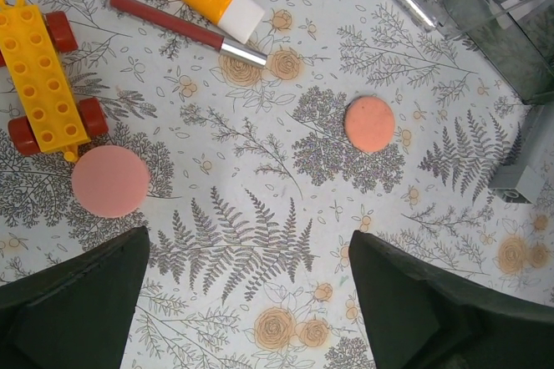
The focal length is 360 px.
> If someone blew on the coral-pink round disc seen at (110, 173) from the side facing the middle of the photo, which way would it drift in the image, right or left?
left
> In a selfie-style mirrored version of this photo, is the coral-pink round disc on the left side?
no
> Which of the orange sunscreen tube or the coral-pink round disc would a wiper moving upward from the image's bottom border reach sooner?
the coral-pink round disc
